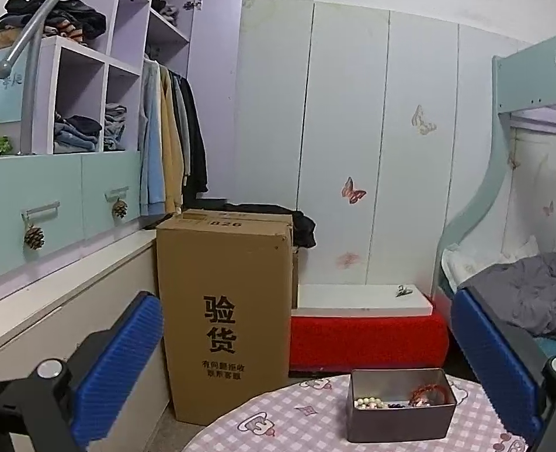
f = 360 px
What is the Euclidean distance between the red bench at (366,332) and the tall cardboard carton at (226,314)? In millimetres, please. Just the number.

696

Let me check the distance from the spot at (62,248) to the spot at (186,413). In millimetres, please. Just the number.

846

What's the z-distance of the spot at (186,413) from the camera? In millimetres, please. Just the number.

1291

Now determine: the spot at (490,384) or the tall cardboard carton at (226,314), which is farther from the camera?

tall cardboard carton at (226,314)

